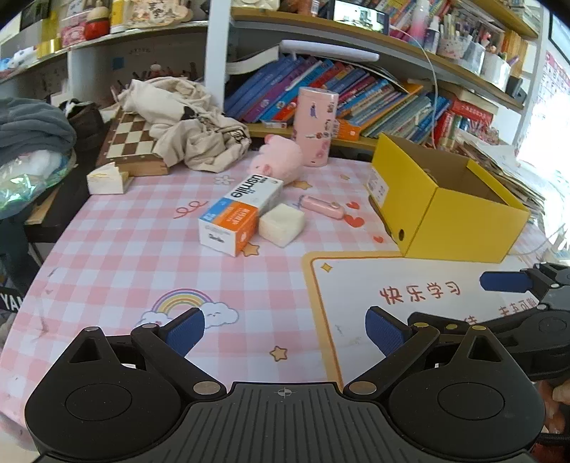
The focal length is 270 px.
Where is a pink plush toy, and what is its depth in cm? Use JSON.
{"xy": [280, 158], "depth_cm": 41.5}
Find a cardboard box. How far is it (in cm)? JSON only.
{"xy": [442, 206], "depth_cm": 29.5}
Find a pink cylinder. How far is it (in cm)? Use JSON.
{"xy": [315, 113], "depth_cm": 46.7}
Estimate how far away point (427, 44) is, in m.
0.446
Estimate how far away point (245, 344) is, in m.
0.231
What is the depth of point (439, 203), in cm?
29.1
